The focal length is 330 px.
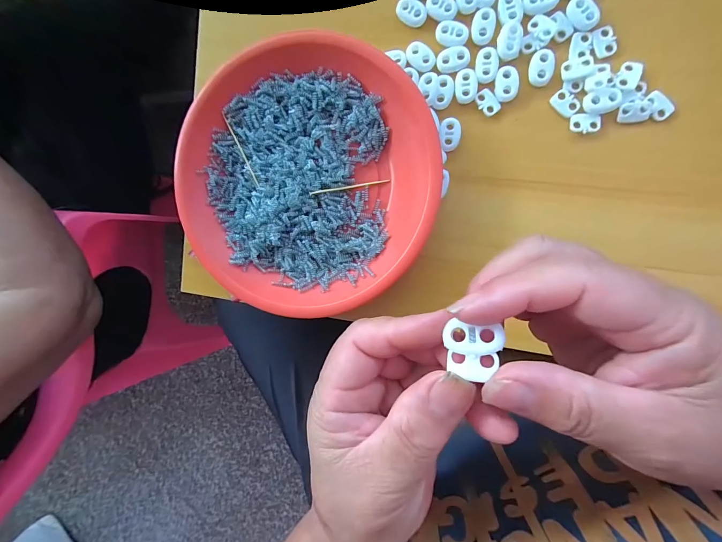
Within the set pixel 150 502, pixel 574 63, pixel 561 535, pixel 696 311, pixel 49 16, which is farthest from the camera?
pixel 150 502

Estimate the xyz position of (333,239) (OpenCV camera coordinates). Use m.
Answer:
(-0.021, -0.024, 0.250)

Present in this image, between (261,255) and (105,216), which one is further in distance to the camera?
(105,216)

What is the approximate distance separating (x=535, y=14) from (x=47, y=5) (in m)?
0.701

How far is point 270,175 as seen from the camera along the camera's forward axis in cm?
25.1

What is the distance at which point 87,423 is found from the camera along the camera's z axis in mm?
1011

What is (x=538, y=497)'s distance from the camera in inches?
6.79

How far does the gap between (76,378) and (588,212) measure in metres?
0.550

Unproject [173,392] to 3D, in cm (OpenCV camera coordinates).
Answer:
(-53.6, 34.9, 94.2)

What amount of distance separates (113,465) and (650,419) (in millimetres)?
1367

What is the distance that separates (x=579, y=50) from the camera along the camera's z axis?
0.218 meters

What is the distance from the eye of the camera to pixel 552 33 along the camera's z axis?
218 millimetres

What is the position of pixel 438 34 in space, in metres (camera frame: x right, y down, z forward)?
(0.054, -0.165, 0.229)

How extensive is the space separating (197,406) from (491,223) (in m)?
0.991

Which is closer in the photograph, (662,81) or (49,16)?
(662,81)

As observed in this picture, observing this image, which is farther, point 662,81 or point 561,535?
point 662,81

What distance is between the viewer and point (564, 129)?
224mm

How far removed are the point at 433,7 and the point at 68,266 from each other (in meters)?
0.390

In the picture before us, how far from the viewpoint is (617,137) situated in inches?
8.65

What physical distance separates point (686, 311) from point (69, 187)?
2.418 feet

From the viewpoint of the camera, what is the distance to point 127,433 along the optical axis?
3.216ft

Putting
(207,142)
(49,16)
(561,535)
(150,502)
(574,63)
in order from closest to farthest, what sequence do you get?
1. (561,535)
2. (574,63)
3. (207,142)
4. (49,16)
5. (150,502)

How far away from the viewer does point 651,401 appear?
10.8 cm
